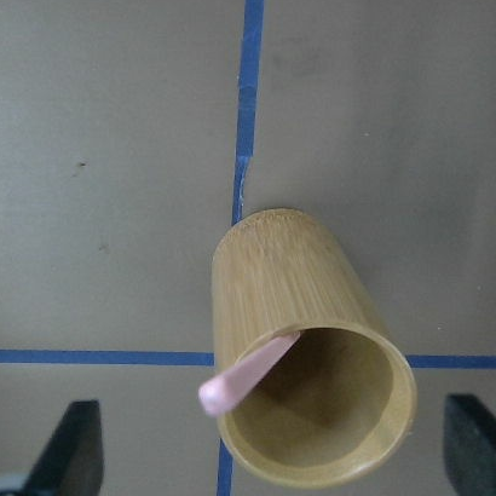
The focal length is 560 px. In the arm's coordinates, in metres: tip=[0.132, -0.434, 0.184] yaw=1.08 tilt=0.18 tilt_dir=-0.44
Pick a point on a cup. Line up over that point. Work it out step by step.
Cup: at (328, 414)
Going straight down, the gripper lands at: (251, 271)
Gap right in the picture ≈ 0.036 m
Gap up in the picture ≈ -0.071 m
Picture right, in the arm's axes = (cos(yaw), sin(yaw)) = (cos(1.08), sin(1.08)) = (0.471, 0.882)
Picture up, in the arm's axes = (-sin(yaw), cos(yaw)) = (-0.882, 0.471)
Move = gap right · picture right + gap up · picture up = 0.036 · (0.471, 0.882) + (-0.071) · (-0.882, 0.471) = (0.080, -0.002) m
New position = tip + move = (0.132, -0.434) + (0.080, -0.002) = (0.212, -0.436) m
Length of the move = √(0.080² + (-0.002)²) = 0.080 m
Lined up before moving (within 0.02 m)? 0.080 ≥ 0.02, so no
